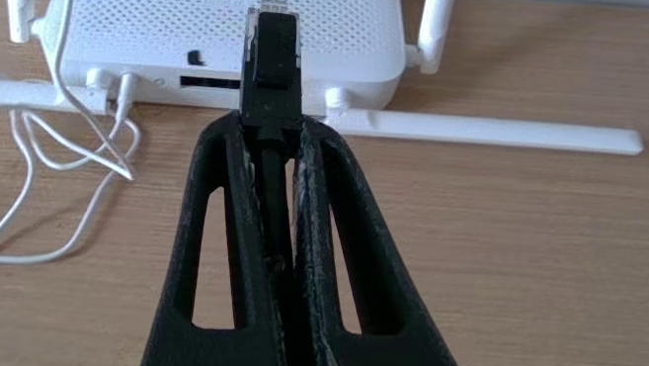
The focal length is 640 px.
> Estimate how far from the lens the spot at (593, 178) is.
14 in
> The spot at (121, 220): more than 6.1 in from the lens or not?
yes
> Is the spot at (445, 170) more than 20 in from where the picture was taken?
no
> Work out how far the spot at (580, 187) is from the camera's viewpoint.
14 in
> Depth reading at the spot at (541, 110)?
15 in
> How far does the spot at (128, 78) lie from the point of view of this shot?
13 in
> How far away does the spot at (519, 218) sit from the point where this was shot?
14 in
